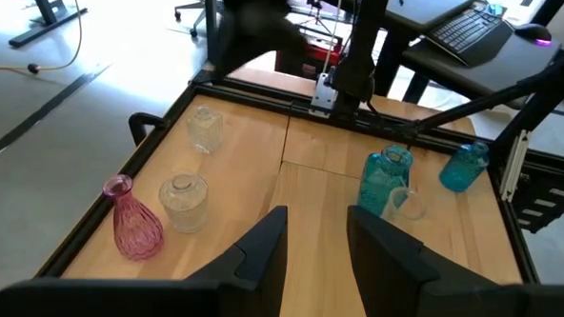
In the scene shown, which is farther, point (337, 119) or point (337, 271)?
point (337, 119)

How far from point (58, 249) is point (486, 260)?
693mm

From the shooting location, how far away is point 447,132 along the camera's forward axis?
735 millimetres

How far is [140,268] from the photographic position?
45.6 cm

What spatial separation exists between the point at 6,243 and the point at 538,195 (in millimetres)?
1872

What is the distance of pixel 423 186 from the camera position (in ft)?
2.10

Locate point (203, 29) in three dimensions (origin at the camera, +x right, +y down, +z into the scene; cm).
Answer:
(-68.6, -113.2, 272.0)

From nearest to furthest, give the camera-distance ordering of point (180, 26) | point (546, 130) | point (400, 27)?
1. point (400, 27)
2. point (546, 130)
3. point (180, 26)

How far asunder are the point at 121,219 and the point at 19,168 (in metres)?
1.56

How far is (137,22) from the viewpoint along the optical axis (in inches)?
105.60

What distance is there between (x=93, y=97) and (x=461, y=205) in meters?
2.11

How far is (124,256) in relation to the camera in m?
0.47

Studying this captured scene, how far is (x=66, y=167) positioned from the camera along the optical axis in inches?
62.14

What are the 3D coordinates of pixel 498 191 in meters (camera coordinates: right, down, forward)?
(0.470, 0.072, 0.652)

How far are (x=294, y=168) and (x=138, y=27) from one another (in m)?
2.64

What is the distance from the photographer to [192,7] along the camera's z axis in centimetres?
274.9

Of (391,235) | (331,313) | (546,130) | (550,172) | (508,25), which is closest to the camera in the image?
(391,235)

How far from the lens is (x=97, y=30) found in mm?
2499

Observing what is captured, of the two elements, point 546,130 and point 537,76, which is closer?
point 537,76

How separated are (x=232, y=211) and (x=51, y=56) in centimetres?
240.4

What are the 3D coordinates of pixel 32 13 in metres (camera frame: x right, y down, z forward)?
(-2.032, -1.181, 2.554)

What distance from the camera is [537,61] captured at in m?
0.97

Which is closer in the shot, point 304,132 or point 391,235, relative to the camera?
point 391,235
